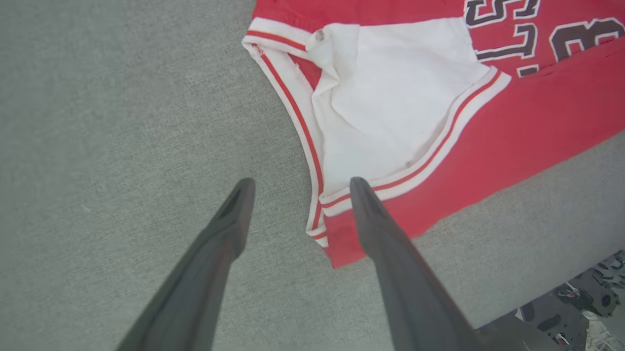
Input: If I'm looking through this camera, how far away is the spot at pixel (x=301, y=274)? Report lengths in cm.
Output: 18.7 centimeters
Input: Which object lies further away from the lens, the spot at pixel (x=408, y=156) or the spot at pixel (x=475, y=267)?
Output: the spot at pixel (x=475, y=267)
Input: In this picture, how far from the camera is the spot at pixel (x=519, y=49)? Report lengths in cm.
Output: 18.2 centimeters
